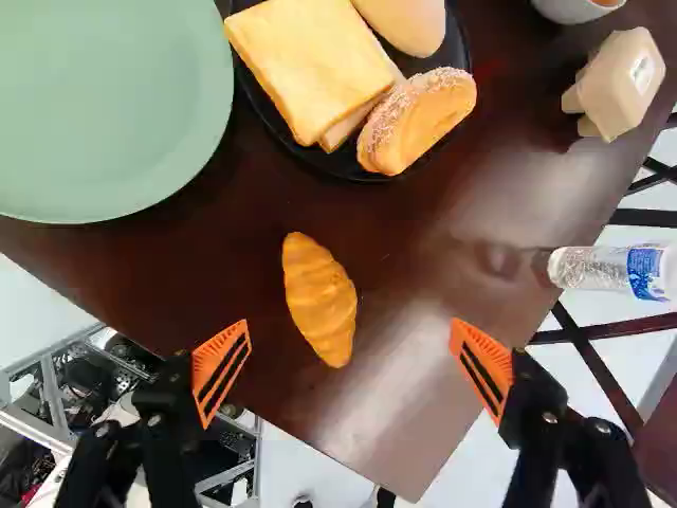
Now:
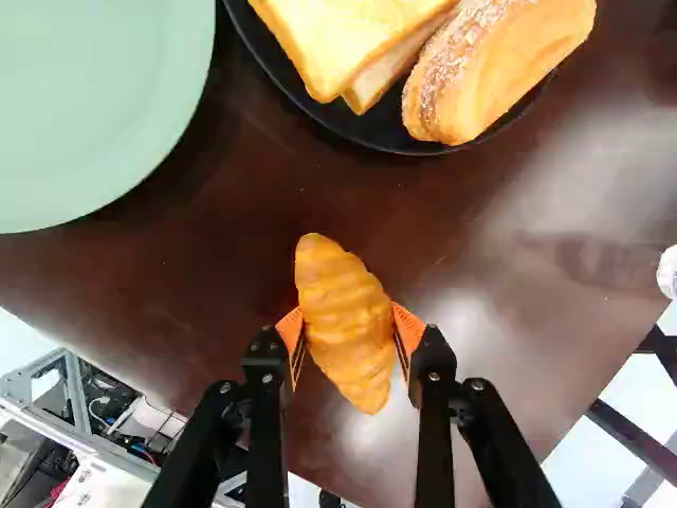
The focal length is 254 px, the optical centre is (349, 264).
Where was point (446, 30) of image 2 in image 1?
[381, 107]
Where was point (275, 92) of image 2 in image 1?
[271, 137]
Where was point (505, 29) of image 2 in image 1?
[415, 109]
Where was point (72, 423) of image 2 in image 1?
[50, 423]
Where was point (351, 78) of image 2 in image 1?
[323, 132]
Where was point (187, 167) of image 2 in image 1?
[206, 185]
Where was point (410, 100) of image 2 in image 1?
[361, 146]
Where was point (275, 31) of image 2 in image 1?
[273, 99]
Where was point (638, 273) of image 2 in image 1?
[535, 269]
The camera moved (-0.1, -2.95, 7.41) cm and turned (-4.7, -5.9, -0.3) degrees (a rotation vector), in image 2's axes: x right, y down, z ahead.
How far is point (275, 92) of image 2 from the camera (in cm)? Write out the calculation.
Same point in image 1: (271, 137)
Lens distortion: small
Corrected for the turn = (271, 137) rotated by (4.7, 5.9, 0.3) degrees = (297, 113)
Shift in x = 297 − 275 = 22 px
Pixels from centre = 297 − 349 = -52 px
Depth = (focal length × move right − pixels from centre × move ahead) / shift = (254 × (-0.1) − (-52) × 7.41) / 22 = (-25.4 − (-385.32)) / 22 = 359.92 / 22 = 16.4 cm
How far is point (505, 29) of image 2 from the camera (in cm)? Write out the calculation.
Same point in image 1: (415, 109)
Lens distortion: too large to triangulate
Depth by eye ≈ 13.0 cm
